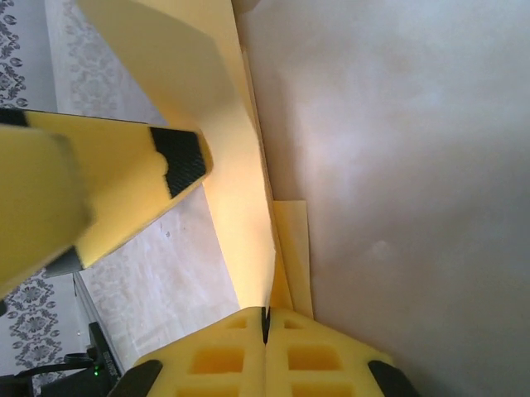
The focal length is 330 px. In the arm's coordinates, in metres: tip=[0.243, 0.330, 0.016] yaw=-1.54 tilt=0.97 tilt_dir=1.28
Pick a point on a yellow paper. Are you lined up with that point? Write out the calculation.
Yellow paper: pixel (175, 62)
Going straight down, the gripper lands at: (285, 317)
Error right in the image ≈ -0.034 m
Error up in the image ≈ 0.076 m
Image right, in the arm's axes = (cos(yaw), sin(yaw)) = (cos(-1.54), sin(-1.54)) = (0.031, -1.000)
Image up, in the arm's axes = (-sin(yaw), cos(yaw)) = (1.000, 0.031)
Move = error right * image right + error up * image up = -0.034 * (0.031, -1.000) + 0.076 * (1.000, 0.031) = (0.075, 0.036) m
New position = tip + move = (0.243, 0.330) + (0.075, 0.036) = (0.318, 0.366) m
Distance to move = sqrt(0.075^2 + 0.036^2) = 0.083 m
Lined up (within 0.02 m)? 0.083 >= 0.02, so no
